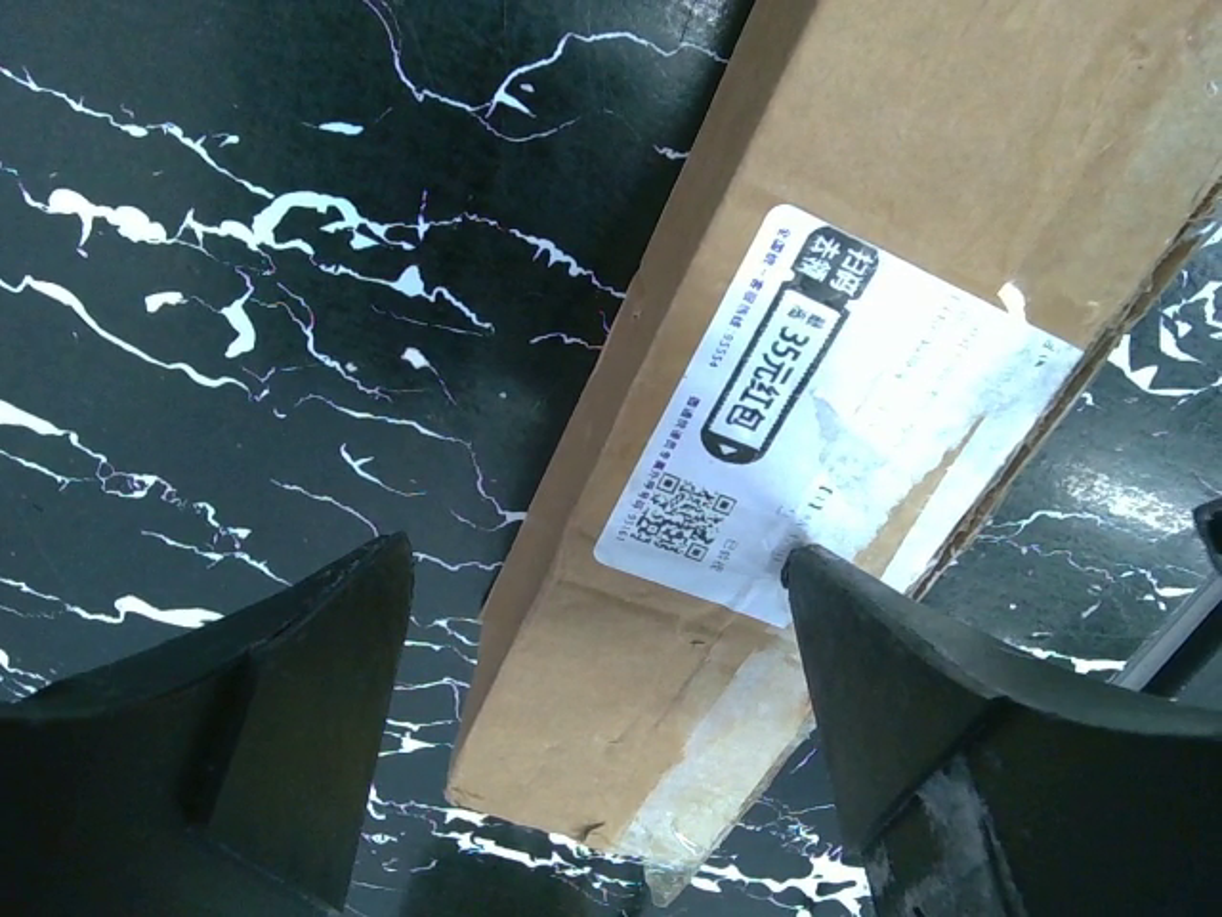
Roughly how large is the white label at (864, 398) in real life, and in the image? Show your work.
Actual size ≈ 7.4 cm
Edge pixels: (751, 616), (929, 274)
Size in the image = √((929 - 751)² + (616 - 274)²) = 386 px
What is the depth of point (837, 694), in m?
0.12
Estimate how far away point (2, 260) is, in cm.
19.4
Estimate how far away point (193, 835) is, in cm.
7.1
